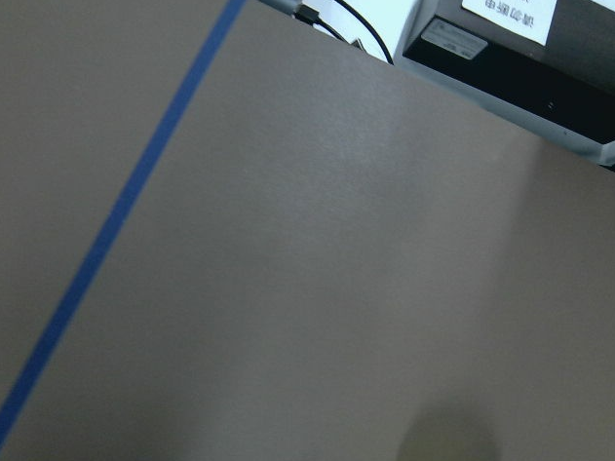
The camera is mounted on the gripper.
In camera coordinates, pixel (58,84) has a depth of 0.26m.
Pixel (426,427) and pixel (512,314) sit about 0.09m from each other.
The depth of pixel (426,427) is 0.28m.
